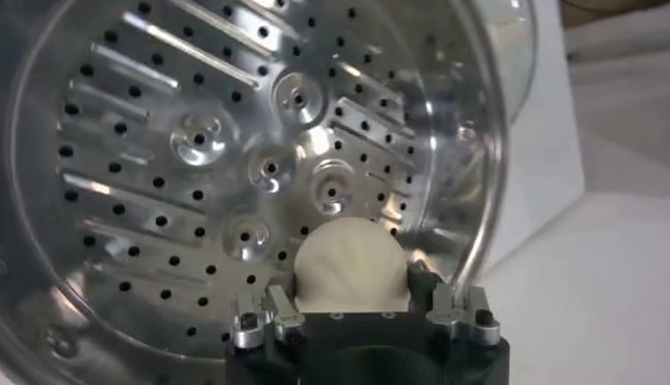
distance camera the spot at pixel (310, 210)
Report lengths in millimetres. Roughly is fine. 265 millimetres or so.
What's the camera's distance to the spot at pixel (536, 248)? Report lengths in millimetres. Roughly is fine. Around 598 millimetres.
Which is closer to the camera if you compare the spot at pixel (559, 34) and the spot at pixel (579, 45)? Looks like the spot at pixel (559, 34).
Tell me the depth offset from the spot at pixel (490, 292) to the spot at pixel (571, 176). Report lengths in millimetres. Roughly is fine. The spot at pixel (571, 176) is 89 millimetres farther back.
Give me the range from the camera to the spot at pixel (487, 192). Report lengths in millimetres. Roughly is fine. I'd say 261 millimetres.
Distance, the spot at pixel (487, 192) to the spot at pixel (536, 248)? Report lengths in millimetres. Roughly is fine. I'd say 418 millimetres.
